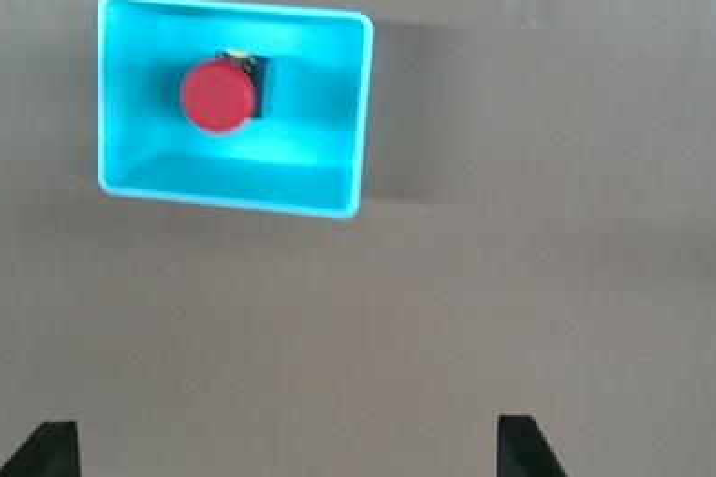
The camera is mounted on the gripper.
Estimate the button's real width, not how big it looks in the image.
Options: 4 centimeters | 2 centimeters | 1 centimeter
4 centimeters
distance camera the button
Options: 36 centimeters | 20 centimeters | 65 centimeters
36 centimeters
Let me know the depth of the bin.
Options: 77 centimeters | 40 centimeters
40 centimeters
